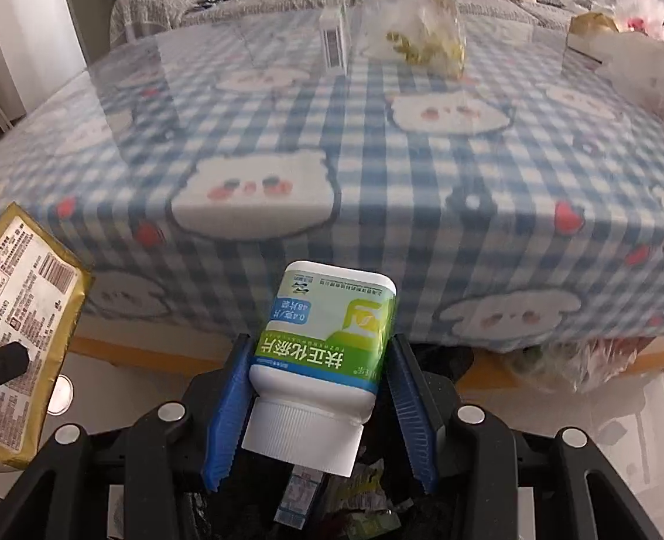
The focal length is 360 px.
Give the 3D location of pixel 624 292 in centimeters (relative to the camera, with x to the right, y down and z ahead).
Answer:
(24.0, 2.1, 22.5)

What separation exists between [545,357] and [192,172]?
414 mm

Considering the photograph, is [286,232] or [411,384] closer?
[411,384]

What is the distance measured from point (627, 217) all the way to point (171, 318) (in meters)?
0.37

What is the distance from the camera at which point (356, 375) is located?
0.337ft

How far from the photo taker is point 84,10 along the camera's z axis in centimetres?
204.3

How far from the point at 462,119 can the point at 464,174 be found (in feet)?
0.25

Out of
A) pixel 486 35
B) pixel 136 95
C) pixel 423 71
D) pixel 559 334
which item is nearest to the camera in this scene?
pixel 559 334

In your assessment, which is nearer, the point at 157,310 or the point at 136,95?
the point at 157,310

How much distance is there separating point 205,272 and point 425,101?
8.70 inches

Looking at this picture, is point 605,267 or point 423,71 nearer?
point 605,267

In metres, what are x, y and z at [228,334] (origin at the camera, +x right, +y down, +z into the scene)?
(-0.094, 0.058, 0.314)

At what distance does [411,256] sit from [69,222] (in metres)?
0.24

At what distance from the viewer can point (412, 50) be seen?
0.30m

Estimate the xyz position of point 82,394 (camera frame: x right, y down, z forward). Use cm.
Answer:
(-52.7, 27.1, 60.0)

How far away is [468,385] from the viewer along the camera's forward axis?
0.42m

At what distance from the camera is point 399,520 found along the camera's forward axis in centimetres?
40.9

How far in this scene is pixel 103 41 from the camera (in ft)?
8.00

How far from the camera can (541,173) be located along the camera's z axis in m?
0.20

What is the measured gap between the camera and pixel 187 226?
0.21 meters

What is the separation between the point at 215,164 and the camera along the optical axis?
8.92 inches

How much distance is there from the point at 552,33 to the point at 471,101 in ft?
1.68

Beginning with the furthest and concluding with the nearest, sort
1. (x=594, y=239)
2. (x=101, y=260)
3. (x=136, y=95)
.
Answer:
1. (x=136, y=95)
2. (x=101, y=260)
3. (x=594, y=239)
